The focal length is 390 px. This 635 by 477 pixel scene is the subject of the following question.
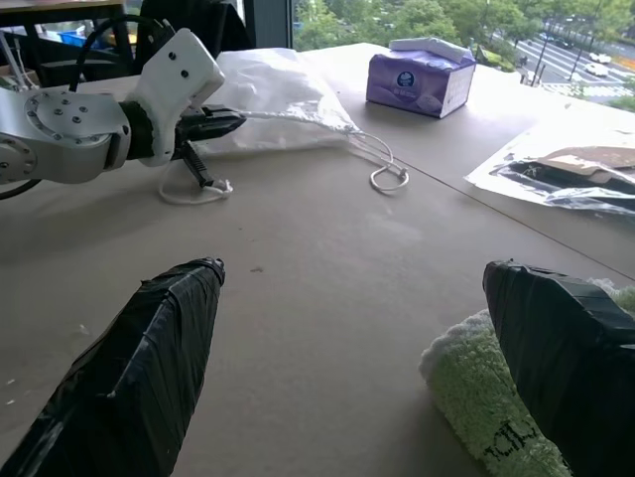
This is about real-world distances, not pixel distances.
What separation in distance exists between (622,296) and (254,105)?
379 mm

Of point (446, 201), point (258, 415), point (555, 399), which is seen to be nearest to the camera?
point (555, 399)

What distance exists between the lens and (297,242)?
0.298 meters

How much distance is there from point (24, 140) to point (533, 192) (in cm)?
39.2

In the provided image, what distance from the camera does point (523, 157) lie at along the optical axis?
0.379 m

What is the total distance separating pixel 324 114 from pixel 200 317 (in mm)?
379

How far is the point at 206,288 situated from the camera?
8.9cm

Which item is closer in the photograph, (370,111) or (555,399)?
(555,399)

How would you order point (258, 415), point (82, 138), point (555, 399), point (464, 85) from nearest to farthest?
point (555, 399)
point (258, 415)
point (82, 138)
point (464, 85)

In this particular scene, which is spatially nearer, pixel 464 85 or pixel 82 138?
pixel 82 138

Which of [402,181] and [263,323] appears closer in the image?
[263,323]

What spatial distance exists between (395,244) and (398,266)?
0.081 feet

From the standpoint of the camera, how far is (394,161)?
40.7 cm

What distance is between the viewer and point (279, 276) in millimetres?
268

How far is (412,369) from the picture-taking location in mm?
206

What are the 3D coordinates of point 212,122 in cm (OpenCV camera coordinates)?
(-9.2, -10.7, 35.8)

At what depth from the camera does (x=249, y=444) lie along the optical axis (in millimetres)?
178

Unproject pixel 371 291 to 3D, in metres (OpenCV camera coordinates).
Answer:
(0.038, 0.034, 0.256)

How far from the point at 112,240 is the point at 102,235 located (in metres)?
0.013

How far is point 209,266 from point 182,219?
0.246 m

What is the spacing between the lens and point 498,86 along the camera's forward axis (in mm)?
616

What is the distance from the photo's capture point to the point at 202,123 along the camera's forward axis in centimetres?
34.9

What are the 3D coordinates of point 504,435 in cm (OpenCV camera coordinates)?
(8.2, 8.4, 16.6)
